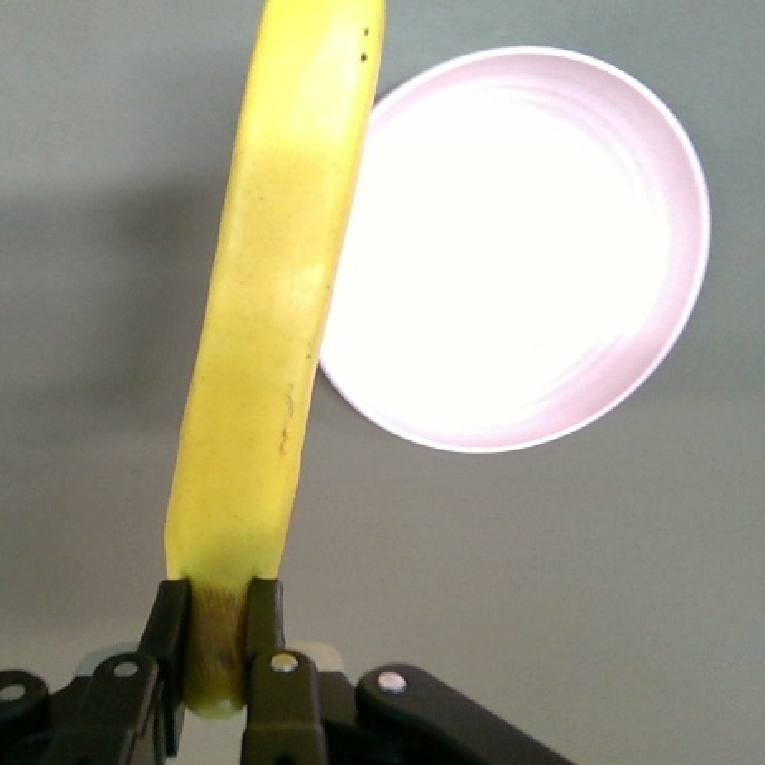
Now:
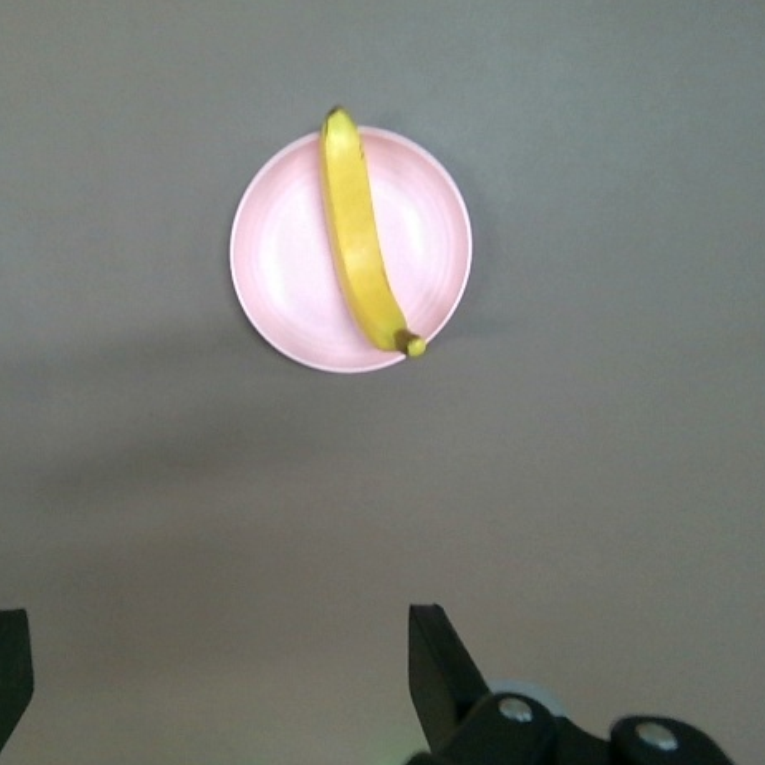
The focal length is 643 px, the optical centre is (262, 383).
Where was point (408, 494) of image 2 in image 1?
[508, 608]
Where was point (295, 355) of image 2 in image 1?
[384, 411]
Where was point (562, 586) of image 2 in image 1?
[691, 735]
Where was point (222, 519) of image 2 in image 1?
hidden
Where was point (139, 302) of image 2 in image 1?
[135, 297]
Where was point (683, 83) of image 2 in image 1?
out of view
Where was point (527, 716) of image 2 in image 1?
on the gripper
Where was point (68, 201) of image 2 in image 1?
[21, 111]
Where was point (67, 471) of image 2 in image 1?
[2, 537]
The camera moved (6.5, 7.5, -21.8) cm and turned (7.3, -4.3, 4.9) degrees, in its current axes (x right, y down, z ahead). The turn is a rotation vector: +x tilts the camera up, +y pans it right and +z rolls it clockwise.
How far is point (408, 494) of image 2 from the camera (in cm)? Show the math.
Same point in image 1: (508, 608)
Lens distortion: small
With the camera's turn undone = (508, 608) rotated by (-7.3, 4.3, -4.9) degrees = (604, 688)
Shift in x = 604 - 408 = 196 px
Pixels from centre = 604 - 262 = 342 px
Depth = (focal length · move right - pixels from centre · move ahead) / shift = (643 · 6.5 - 342 · (-21.8)) / 196 = (4179.5 - (-7455.6)) / 196 = 11635.1 / 196 = 59.4 cm
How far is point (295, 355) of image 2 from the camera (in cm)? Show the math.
Same point in image 1: (384, 411)
Lens distortion: small
With the camera's turn undone = (384, 411) rotated by (-7.3, 4.3, -4.9) degrees = (442, 482)
Shift in x = 442 - 295 = 147 px
Pixels from centre = 442 - 262 = 180 px
Depth = (focal length · move right - pixels from centre · move ahead) / shift = (643 · 6.5 - 180 · (-21.8)) / 147 = (4179.5 - (-3924)) / 147 = 8103.5 / 147 = 55.1 cm
